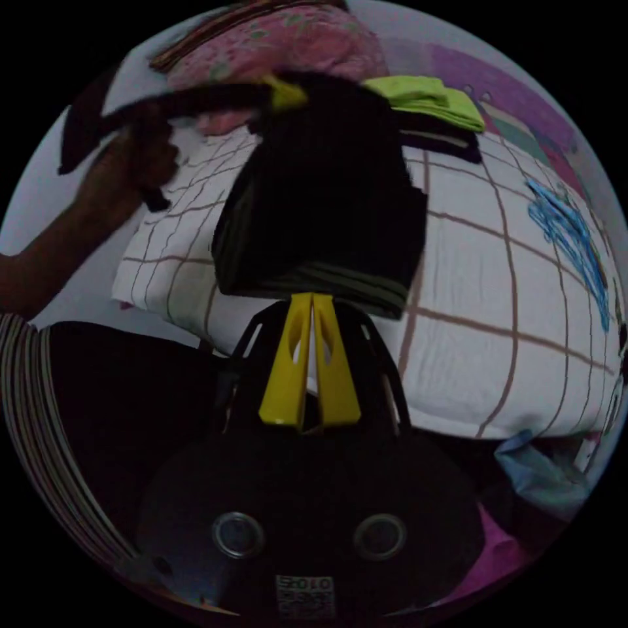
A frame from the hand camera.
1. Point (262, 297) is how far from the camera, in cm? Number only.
29.7
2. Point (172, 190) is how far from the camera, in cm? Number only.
57.8
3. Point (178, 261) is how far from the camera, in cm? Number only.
40.6
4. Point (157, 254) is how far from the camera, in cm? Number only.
46.8
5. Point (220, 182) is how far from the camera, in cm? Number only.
45.9
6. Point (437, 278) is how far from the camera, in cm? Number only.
22.8
